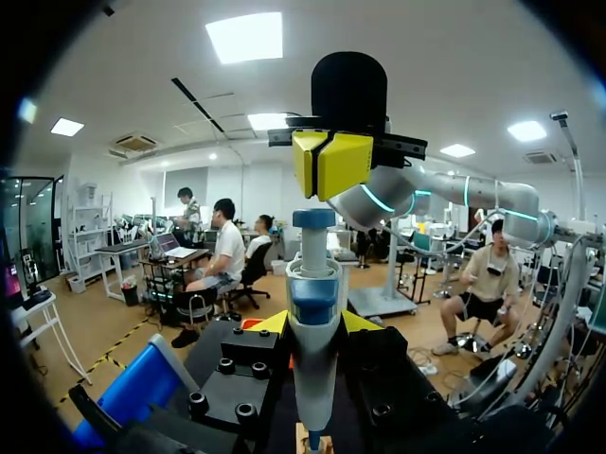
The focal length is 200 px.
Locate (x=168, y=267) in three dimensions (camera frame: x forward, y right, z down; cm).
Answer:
(146.6, -130.2, 28.0)

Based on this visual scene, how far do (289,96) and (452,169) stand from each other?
4541 mm

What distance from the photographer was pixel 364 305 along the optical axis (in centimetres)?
231.1

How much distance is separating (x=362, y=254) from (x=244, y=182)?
353.7 centimetres

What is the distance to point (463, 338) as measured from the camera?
4.648ft

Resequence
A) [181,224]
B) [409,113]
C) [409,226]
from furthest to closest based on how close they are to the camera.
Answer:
[409,226]
[181,224]
[409,113]

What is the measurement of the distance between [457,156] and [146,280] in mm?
6530

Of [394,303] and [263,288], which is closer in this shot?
[394,303]

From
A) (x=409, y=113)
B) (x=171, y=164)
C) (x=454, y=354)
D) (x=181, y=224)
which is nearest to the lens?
(x=454, y=354)

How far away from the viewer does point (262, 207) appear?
5146mm

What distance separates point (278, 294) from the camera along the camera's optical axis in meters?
2.842

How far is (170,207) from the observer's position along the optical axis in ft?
16.061

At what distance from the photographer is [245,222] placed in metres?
5.132

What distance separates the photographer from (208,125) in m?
2.583

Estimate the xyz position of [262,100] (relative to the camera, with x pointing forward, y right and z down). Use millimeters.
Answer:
(2071, -624, -1720)

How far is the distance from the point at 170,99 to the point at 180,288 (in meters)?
2.406

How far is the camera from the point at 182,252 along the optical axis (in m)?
1.889

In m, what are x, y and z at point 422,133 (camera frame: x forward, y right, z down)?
(2.780, 1.924, -1.784)

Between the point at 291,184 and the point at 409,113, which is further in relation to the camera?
the point at 291,184

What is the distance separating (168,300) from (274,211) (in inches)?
149.25

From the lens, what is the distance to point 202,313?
3.648 feet

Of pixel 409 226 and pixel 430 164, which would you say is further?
pixel 409 226

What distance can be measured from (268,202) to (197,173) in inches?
92.22
